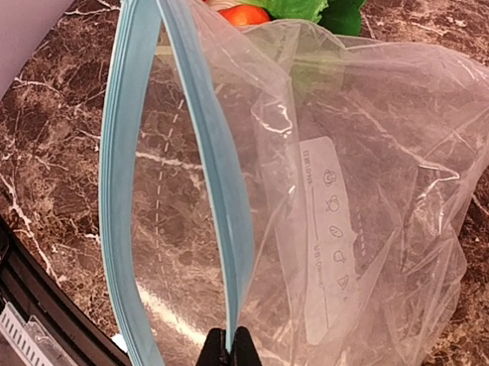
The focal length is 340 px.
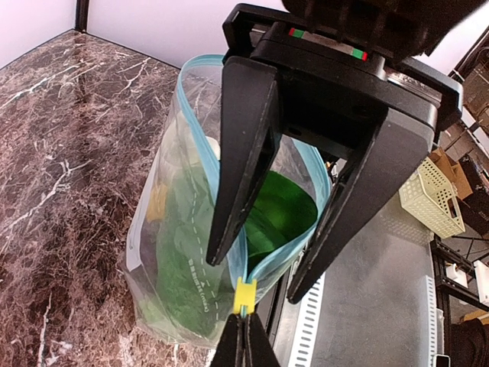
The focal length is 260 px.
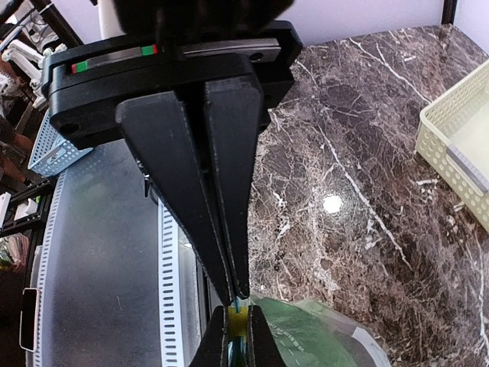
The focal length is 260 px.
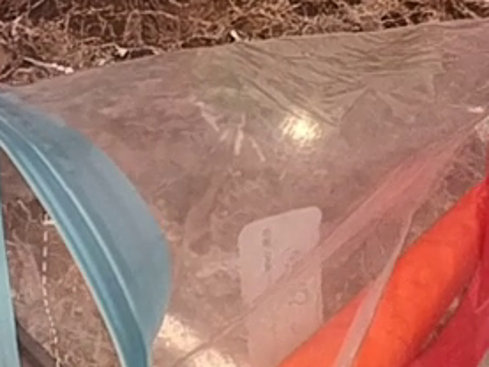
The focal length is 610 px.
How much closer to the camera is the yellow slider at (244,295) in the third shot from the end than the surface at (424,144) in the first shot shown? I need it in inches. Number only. 7.3
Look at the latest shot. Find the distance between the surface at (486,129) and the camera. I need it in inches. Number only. 10.9
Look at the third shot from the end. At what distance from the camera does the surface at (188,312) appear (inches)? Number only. 5.2
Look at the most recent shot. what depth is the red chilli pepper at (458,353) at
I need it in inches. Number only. 9.6
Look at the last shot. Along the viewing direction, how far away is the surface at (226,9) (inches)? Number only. 15.6
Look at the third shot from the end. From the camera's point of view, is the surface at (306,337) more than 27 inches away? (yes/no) No.
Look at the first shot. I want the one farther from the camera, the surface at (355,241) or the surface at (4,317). surface at (4,317)
